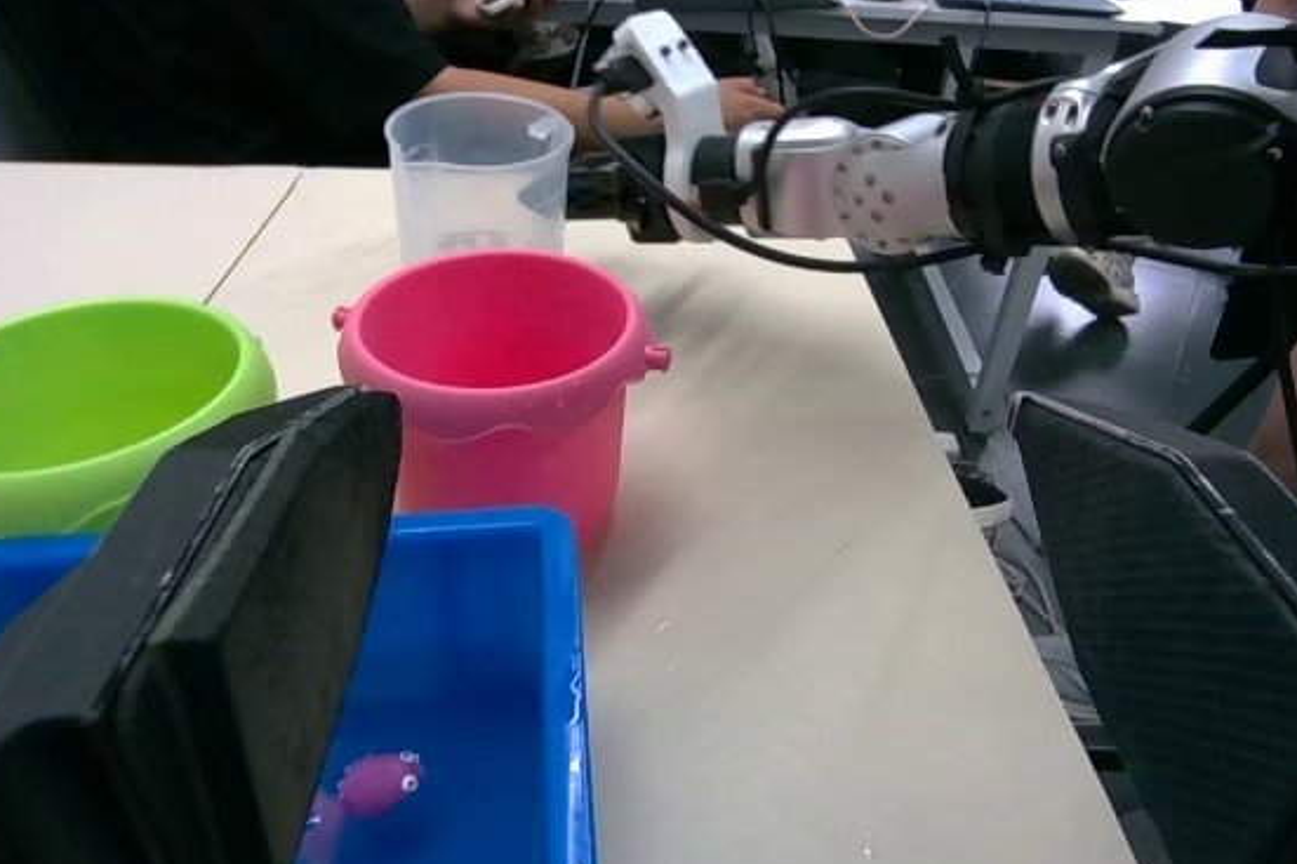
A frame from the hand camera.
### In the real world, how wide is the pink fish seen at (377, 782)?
I'd say 1.6 cm.

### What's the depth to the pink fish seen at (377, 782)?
I'd estimate 26.1 cm.

